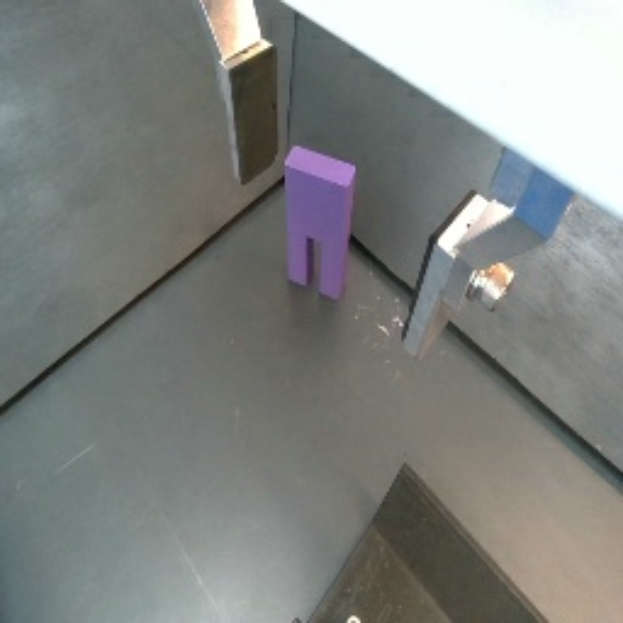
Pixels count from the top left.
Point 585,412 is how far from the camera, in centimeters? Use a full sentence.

The distance between the lens and point 585,412 is 28 centimeters.

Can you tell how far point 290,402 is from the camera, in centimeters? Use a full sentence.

Point 290,402 has a depth from the camera of 31 centimeters.

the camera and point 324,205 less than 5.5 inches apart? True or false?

False.

